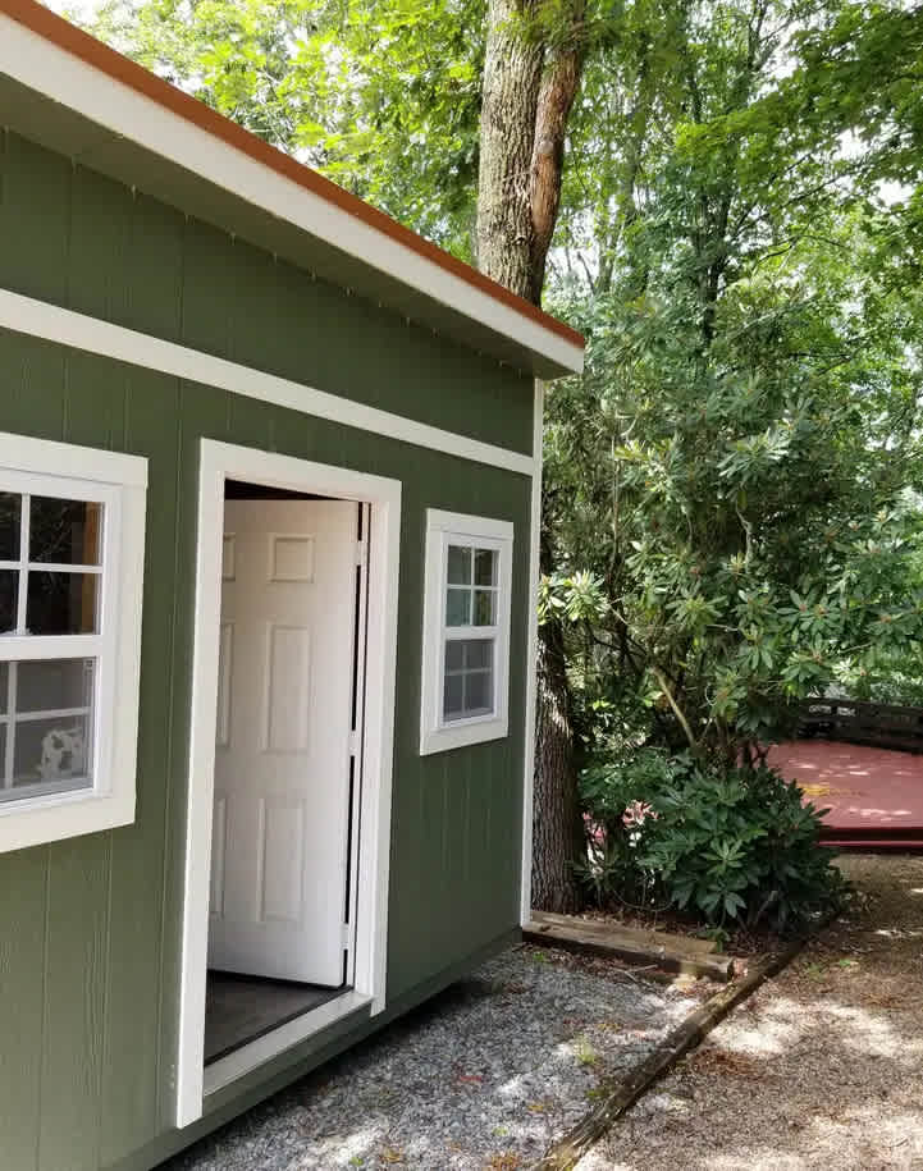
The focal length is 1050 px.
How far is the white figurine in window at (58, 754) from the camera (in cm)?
305.5
